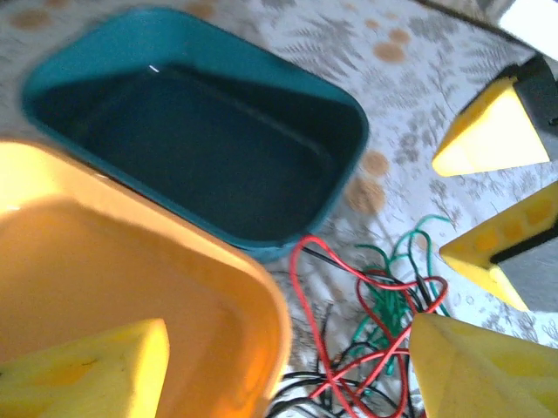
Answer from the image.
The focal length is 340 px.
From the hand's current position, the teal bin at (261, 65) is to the left.
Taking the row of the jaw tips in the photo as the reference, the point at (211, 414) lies below it.
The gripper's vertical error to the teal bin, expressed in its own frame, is 5.6cm up.
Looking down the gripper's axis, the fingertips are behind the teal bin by 24.9cm.
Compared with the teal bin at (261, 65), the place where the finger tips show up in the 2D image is lower.
